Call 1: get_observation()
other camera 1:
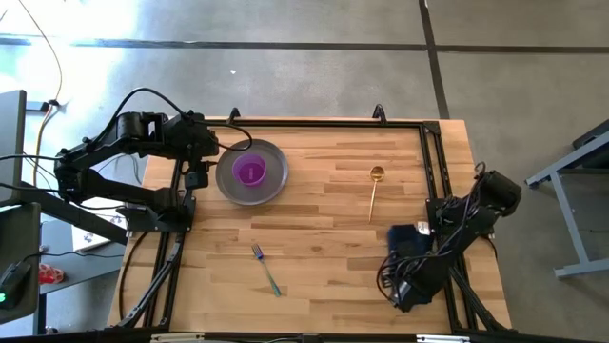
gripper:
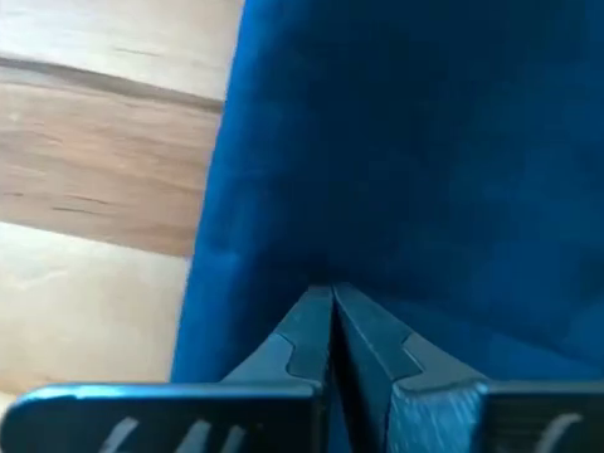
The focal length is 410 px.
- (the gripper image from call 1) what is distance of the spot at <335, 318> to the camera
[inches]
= 3.5
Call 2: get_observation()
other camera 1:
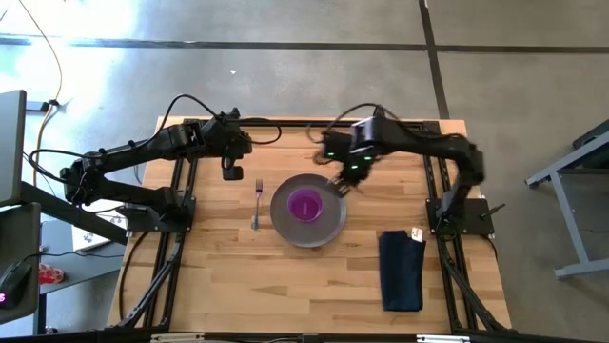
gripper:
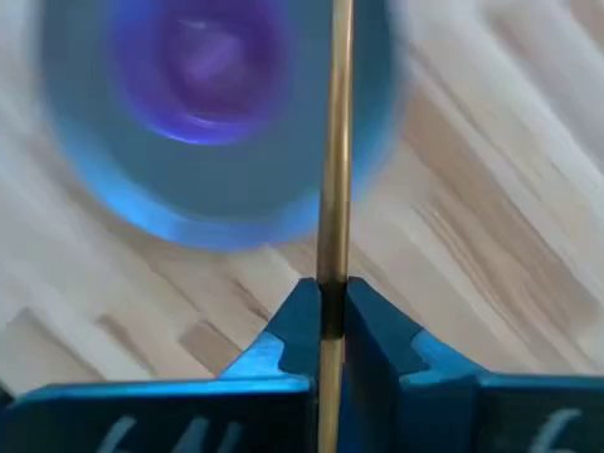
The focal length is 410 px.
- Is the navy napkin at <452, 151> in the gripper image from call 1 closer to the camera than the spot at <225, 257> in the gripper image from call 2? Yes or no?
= yes
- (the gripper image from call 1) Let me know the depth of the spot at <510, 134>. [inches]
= 4.3
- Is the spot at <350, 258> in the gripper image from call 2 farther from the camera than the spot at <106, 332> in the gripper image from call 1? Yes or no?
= yes
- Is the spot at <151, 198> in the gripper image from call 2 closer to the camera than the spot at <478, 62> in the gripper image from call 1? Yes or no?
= no
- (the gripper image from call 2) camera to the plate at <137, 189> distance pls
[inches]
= 12.9
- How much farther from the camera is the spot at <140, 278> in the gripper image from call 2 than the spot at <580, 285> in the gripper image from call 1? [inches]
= 9.3
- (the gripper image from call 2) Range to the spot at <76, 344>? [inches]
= 15.0
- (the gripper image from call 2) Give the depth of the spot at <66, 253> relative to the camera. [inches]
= 14.0
